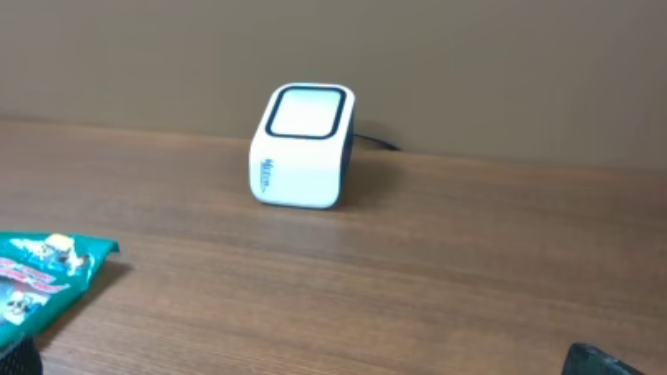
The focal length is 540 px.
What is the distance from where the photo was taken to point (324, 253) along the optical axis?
0.461 metres

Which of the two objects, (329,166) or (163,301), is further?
(329,166)

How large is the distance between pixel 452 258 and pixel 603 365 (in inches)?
14.67

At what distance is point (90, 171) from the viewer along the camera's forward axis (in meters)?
0.611

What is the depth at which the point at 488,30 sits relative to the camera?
1.859 feet

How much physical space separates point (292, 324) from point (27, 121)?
0.607 meters

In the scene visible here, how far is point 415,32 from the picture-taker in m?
0.584

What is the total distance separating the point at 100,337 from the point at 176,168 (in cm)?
28.2

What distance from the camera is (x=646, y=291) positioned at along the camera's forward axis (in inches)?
16.29

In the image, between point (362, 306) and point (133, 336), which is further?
point (362, 306)

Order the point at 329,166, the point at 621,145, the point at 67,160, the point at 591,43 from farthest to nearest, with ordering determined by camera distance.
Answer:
the point at 67,160 → the point at 621,145 → the point at 591,43 → the point at 329,166

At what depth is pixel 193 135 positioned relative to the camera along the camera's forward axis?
0.708m

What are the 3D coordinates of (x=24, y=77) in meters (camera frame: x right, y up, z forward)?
(-0.443, 0.158, 0.735)

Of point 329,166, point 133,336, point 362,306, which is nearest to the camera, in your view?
point 133,336

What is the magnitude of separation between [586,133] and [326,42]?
0.988ft

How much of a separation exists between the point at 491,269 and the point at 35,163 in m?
0.535

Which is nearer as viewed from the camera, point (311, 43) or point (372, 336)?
point (372, 336)

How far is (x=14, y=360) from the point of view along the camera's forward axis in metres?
0.085

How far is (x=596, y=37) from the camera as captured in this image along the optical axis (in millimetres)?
546

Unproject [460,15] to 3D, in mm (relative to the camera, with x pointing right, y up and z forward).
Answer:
(131, 180, 565)

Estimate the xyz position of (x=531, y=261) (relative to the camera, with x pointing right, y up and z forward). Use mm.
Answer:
(160, -60, 449)

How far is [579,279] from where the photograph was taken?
42.8 centimetres

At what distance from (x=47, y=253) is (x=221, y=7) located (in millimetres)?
345
